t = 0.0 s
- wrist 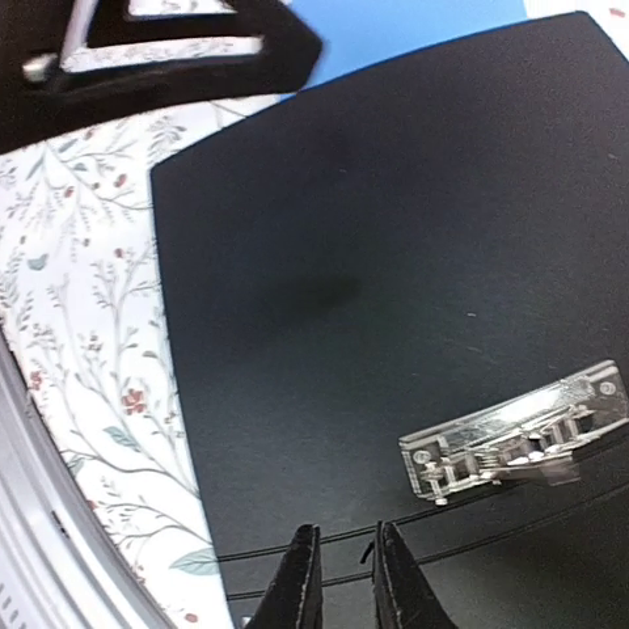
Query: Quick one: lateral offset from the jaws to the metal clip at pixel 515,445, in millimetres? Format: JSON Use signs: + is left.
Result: {"left_mm": -72}
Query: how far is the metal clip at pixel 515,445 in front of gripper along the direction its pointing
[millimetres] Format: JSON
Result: {"value_mm": 68}
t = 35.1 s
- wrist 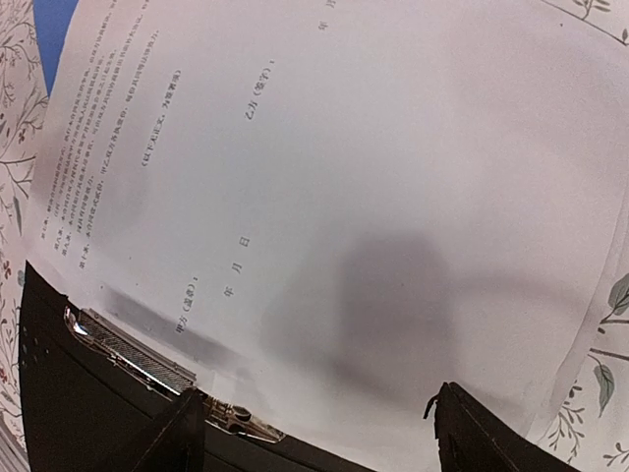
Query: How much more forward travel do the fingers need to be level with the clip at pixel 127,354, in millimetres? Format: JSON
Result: {"value_mm": 25}
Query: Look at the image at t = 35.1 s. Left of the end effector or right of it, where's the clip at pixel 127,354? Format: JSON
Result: {"value": "left"}
